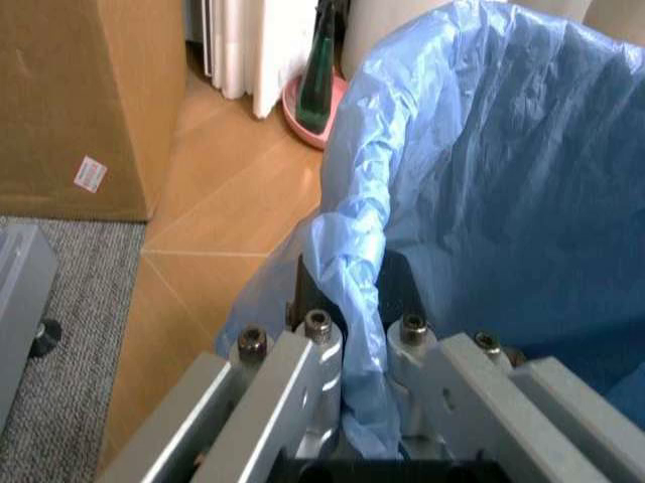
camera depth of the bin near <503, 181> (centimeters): 19.1
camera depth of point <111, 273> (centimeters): 46.8
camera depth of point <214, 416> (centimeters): 7.6
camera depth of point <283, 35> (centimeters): 63.5
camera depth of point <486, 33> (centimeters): 13.8
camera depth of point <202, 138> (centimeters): 64.2
